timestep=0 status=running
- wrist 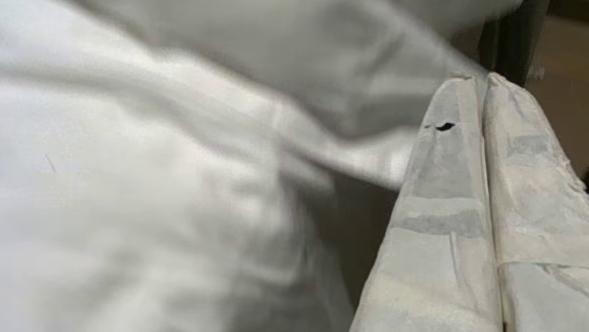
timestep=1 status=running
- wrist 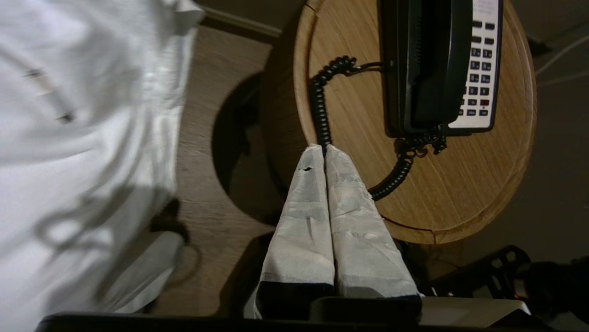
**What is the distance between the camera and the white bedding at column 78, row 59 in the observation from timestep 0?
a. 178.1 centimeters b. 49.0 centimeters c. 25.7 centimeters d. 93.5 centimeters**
c. 25.7 centimeters

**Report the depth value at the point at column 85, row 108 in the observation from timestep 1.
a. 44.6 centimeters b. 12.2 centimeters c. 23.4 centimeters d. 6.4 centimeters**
c. 23.4 centimeters

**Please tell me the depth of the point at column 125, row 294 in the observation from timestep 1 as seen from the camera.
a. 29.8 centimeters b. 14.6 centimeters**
a. 29.8 centimeters

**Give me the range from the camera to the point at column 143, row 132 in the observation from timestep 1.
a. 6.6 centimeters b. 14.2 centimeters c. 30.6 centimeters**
c. 30.6 centimeters

